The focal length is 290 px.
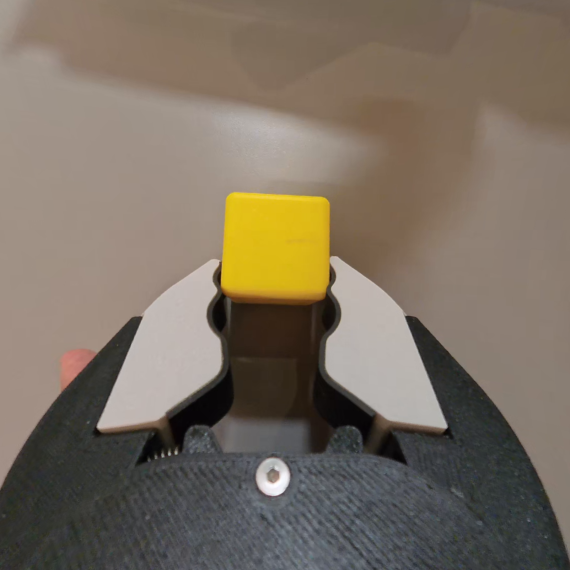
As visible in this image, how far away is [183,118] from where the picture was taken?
16.5 cm

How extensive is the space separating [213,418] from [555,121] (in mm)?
260

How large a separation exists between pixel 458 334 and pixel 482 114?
0.139m

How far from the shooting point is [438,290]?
6.17 inches

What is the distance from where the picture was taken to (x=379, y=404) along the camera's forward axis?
0.219 feet

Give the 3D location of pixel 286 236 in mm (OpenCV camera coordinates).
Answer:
(1, -19, 110)

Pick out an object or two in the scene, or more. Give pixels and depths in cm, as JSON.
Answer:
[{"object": "yellow cube", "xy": [274, 252], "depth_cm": 10.9}, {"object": "plain grey tabletop", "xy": [84, 162], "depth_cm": 15.5}]

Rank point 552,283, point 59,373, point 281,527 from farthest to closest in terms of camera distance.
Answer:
1. point 552,283
2. point 59,373
3. point 281,527

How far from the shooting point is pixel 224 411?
7.6 cm

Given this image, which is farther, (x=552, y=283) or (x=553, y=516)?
(x=552, y=283)

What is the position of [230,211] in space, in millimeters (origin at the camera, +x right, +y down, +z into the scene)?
(-21, -29, 110)

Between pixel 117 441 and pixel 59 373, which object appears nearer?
pixel 117 441

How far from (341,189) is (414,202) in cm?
4.3

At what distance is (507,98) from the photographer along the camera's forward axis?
18.5 centimetres

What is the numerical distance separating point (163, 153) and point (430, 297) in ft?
0.551

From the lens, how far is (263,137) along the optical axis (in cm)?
16.7

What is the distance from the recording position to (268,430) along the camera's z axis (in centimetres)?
13.6

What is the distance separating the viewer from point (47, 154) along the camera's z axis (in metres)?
0.154
